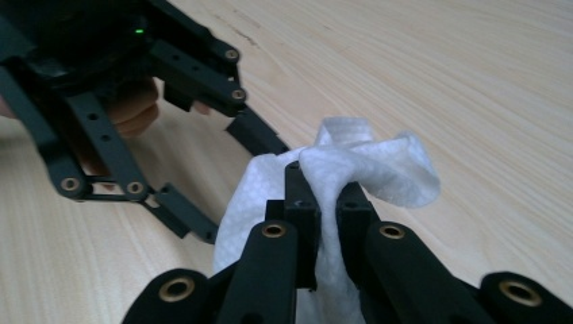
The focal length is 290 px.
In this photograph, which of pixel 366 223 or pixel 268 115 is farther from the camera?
pixel 268 115

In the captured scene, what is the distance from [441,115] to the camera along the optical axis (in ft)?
0.78

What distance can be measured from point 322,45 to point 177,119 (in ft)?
0.55

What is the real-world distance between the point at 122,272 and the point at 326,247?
14.8 centimetres

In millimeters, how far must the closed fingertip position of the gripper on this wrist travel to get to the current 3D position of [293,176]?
21

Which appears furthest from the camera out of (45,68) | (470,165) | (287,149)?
(470,165)

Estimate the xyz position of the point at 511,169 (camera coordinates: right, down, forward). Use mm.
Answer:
(156, 5, 201)

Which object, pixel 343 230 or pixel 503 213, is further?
pixel 503 213

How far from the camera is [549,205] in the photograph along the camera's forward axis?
0.18 meters

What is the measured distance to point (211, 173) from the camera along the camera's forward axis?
0.21 metres

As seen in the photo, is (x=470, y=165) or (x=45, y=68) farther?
(x=470, y=165)

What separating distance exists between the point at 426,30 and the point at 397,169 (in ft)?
0.93

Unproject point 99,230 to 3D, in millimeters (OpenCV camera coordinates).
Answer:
(-120, 44, 188)

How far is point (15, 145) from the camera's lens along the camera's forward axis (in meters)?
0.24

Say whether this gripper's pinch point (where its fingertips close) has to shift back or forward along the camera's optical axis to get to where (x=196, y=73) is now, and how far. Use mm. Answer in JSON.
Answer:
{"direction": "forward", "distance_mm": 28}

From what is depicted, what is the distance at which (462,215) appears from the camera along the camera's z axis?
0.18m

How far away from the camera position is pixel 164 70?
0.14 meters

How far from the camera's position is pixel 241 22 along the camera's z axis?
13.71 inches

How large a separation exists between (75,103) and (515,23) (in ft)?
1.34

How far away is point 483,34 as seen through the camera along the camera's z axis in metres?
0.31

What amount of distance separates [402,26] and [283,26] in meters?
0.13

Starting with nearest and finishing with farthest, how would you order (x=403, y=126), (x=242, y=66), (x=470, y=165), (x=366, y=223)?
1. (x=366, y=223)
2. (x=470, y=165)
3. (x=403, y=126)
4. (x=242, y=66)

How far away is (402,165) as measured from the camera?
3.97 inches

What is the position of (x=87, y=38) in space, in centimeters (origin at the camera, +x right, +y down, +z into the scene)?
(-8.4, -5.2, 12.4)

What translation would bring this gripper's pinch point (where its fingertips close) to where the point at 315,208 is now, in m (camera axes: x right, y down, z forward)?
(-0.001, 0.005, -0.037)

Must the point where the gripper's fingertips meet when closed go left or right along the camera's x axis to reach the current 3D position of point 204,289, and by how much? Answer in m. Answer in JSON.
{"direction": "left", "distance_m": 0.024}

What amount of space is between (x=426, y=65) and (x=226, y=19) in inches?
9.22
